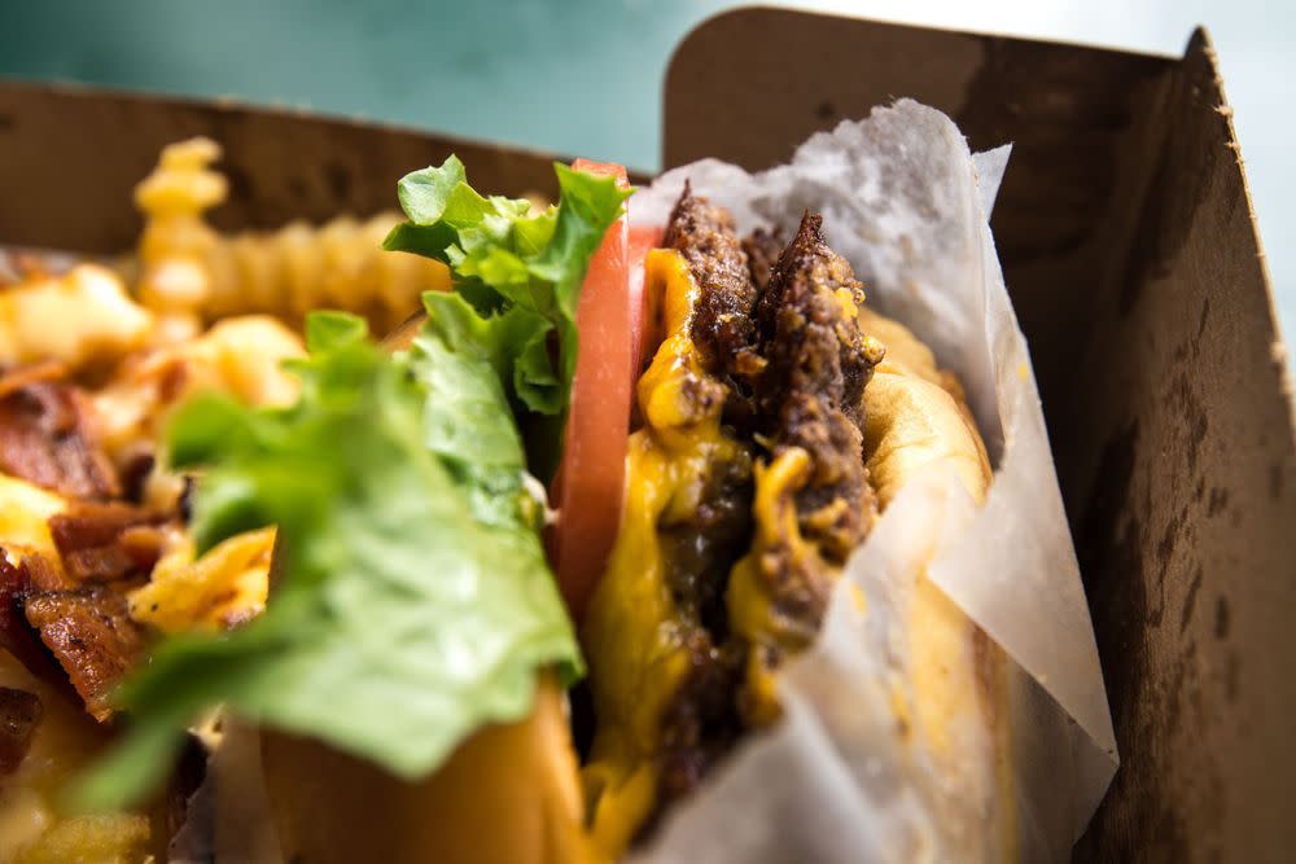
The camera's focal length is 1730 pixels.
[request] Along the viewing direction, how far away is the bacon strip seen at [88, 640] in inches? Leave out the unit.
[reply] 9.3
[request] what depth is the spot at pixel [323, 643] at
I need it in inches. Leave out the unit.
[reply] 6.6
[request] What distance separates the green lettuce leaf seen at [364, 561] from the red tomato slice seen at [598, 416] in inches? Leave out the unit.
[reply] 1.7
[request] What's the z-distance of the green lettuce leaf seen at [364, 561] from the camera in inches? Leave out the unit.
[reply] 6.7
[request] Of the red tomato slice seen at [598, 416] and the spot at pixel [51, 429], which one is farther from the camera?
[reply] spot at pixel [51, 429]
